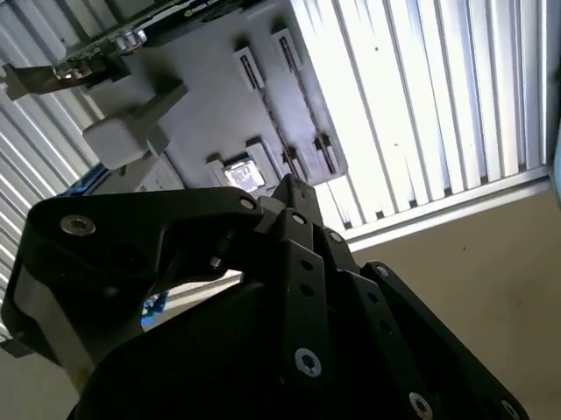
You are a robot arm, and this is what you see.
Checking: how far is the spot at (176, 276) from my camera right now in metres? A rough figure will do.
Its depth is about 0.10 meters.
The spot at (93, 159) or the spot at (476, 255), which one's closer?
Should be the spot at (93, 159).
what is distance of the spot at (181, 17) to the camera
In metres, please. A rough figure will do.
Around 0.23 meters.
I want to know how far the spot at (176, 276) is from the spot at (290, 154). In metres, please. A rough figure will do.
The distance is about 0.27 meters.
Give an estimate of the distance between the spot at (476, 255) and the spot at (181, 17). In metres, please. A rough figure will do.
Roughly 0.43 meters.
